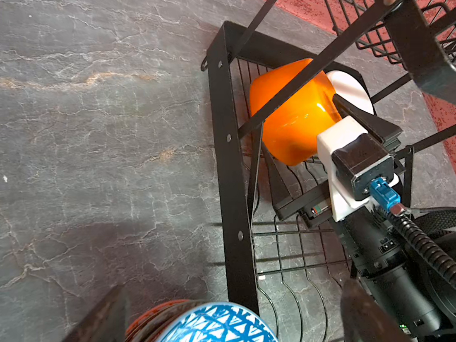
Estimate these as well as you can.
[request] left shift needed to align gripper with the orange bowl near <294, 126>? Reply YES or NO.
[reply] NO.
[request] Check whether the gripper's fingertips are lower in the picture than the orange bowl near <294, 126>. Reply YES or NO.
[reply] YES.
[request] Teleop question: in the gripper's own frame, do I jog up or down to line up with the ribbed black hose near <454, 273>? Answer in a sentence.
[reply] Move the gripper down.
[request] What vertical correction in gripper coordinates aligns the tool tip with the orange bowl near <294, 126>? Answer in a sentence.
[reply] You'd move 40 millimetres down.
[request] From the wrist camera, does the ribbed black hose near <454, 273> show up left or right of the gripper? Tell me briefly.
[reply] Right, judging by the image.
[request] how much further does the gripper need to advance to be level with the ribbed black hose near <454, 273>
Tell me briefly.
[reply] Roughly 52 millimetres.
